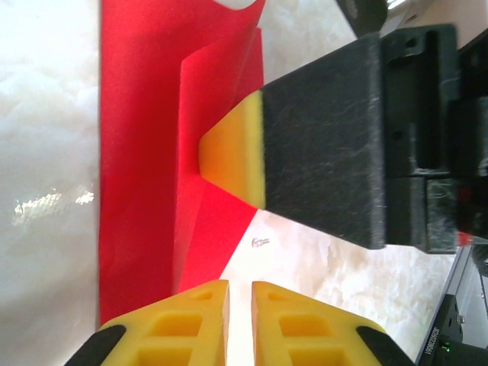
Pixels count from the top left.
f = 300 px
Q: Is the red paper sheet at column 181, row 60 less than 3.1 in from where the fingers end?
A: No.
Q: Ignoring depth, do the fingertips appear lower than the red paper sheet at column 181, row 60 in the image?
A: Yes.
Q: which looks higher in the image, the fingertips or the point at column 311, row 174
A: The point at column 311, row 174.
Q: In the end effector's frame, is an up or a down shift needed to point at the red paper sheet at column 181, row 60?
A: Up.
